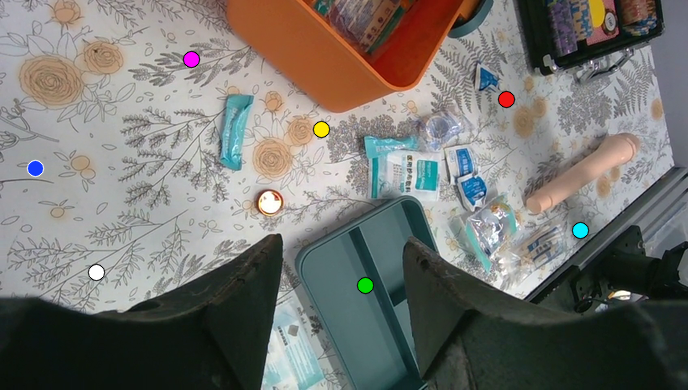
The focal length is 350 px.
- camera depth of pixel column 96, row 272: 0.287 m
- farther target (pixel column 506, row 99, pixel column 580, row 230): pixel column 580, row 230
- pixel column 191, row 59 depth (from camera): 0.312 m
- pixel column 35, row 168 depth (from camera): 0.268 m
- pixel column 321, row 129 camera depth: 0.367 m
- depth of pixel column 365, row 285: 0.394 m
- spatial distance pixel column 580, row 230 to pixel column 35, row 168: 0.696 m
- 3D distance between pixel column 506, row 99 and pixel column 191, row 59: 0.400 m
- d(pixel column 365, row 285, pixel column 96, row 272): 0.256 m
